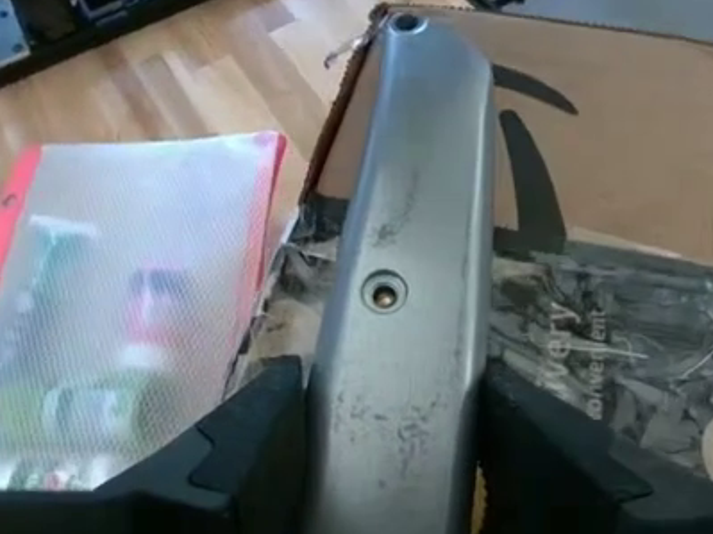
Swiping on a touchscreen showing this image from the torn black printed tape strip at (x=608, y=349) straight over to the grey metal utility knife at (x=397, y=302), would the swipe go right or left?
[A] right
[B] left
B

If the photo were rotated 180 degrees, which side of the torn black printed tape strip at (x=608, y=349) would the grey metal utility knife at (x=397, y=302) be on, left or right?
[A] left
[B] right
B

